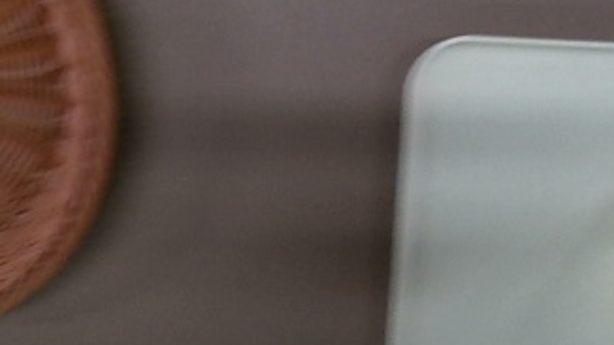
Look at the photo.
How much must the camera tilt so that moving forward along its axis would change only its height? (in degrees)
15
